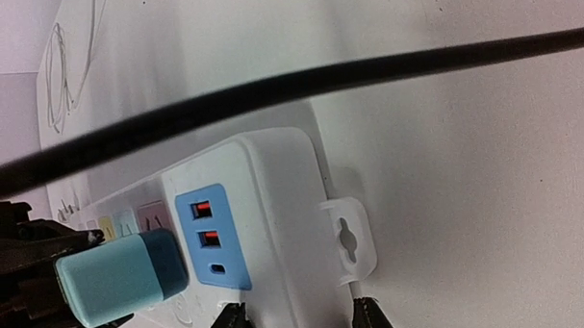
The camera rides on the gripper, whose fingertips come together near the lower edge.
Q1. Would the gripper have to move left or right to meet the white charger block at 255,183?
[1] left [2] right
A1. 1

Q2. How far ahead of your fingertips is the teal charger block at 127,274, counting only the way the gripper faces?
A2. 1.0 centimeters

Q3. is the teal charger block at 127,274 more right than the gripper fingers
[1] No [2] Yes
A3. 1

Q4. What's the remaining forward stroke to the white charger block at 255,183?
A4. 1.3 centimeters

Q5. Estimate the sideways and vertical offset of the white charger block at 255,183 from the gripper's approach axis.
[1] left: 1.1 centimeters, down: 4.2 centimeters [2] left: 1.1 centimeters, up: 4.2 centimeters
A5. 2

